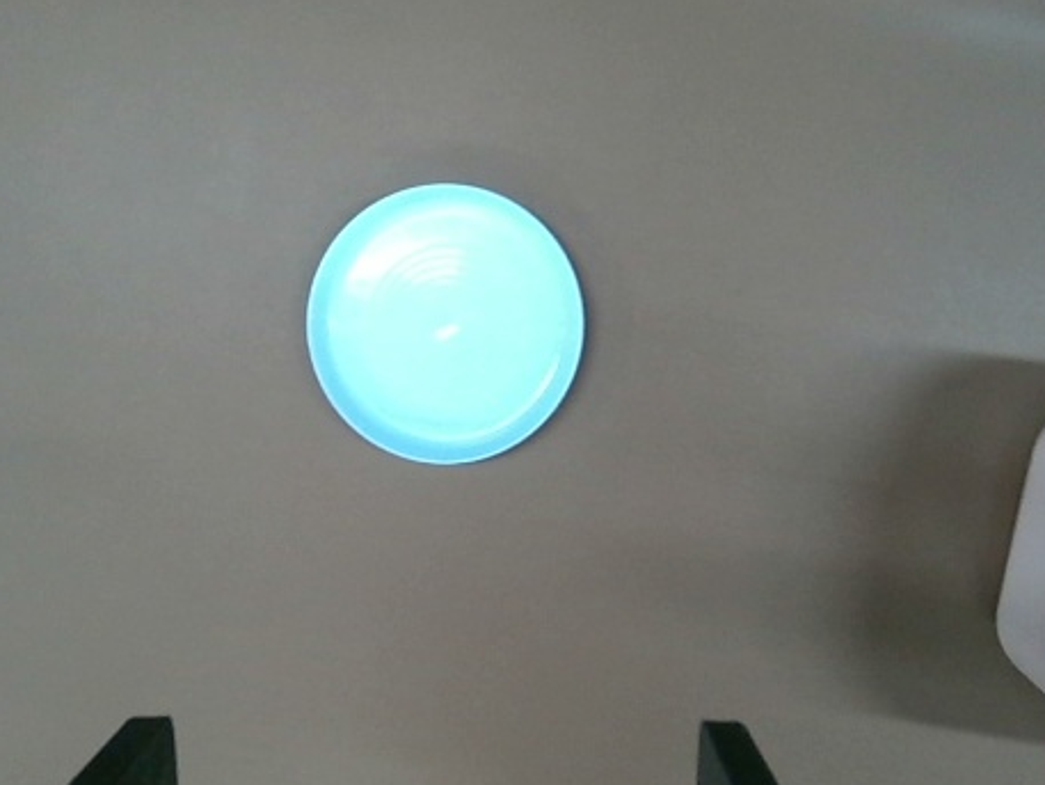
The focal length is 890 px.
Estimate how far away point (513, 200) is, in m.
0.596
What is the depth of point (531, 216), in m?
0.577
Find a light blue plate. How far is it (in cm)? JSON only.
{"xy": [447, 323], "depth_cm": 60.3}
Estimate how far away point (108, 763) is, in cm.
13.4
